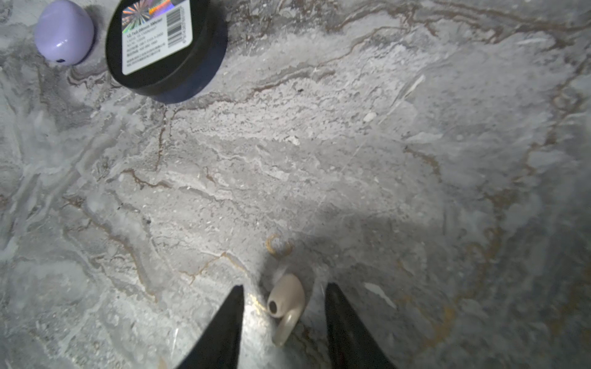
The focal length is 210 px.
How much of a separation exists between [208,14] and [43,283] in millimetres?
213

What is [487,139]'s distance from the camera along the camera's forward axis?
9.1 cm

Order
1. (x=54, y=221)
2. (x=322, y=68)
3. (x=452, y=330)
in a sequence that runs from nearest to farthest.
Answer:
(x=452, y=330), (x=322, y=68), (x=54, y=221)

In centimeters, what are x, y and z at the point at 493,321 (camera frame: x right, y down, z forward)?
(8.2, 5.2, 8.1)

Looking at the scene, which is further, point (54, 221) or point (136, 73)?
point (54, 221)

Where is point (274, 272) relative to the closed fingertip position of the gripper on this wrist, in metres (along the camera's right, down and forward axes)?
(-0.007, -0.006, 0.012)

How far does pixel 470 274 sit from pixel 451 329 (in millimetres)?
22

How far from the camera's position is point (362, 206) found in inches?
3.96

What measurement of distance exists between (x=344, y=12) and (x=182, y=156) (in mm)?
128

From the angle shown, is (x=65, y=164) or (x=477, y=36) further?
(x=65, y=164)

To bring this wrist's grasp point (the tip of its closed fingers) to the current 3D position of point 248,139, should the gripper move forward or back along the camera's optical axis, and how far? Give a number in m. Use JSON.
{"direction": "forward", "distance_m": 0.028}

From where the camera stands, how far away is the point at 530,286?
0.080 meters

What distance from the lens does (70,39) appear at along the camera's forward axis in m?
0.171

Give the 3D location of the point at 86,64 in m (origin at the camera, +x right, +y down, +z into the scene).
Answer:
(-0.174, -0.094, 0.179)

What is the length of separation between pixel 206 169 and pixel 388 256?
0.110 m

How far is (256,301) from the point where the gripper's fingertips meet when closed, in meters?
0.021

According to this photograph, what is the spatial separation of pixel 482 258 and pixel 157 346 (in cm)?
17.0

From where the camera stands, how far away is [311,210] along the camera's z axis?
0.107 m

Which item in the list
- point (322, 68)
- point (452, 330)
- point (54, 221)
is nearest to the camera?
point (452, 330)

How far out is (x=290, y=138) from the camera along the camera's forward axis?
0.116 meters

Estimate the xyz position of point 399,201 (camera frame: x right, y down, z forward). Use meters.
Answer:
(0.053, 0.009, 0.096)

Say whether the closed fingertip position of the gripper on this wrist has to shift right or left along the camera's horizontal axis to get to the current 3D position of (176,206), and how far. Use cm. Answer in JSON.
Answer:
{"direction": "left", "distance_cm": 7.0}

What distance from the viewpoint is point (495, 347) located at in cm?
8.0

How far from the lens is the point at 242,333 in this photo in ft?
0.221

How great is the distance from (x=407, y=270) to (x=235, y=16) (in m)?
0.174

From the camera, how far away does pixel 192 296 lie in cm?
11.8

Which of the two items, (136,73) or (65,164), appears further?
(65,164)
